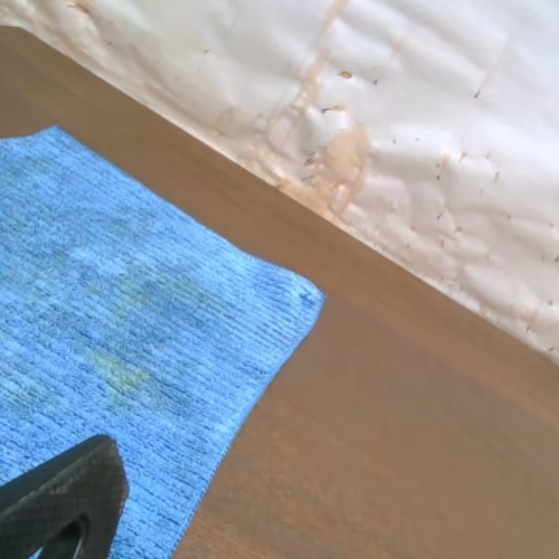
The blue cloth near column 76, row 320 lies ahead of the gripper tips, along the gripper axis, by 18.5 cm.
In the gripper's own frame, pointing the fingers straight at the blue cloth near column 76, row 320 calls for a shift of 18.5 cm left and 8.7 cm down.
